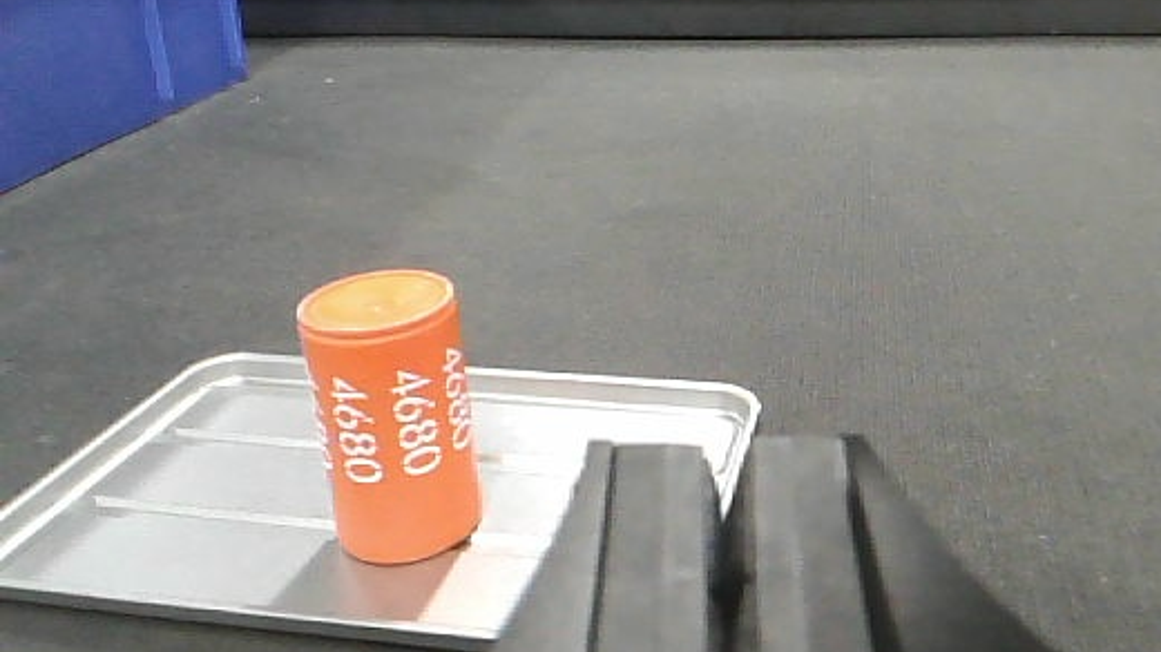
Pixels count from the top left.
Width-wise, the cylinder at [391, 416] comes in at 4.2 cm.
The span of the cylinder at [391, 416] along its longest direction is 9.0 cm.
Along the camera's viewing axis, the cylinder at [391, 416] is 32.3 cm out.
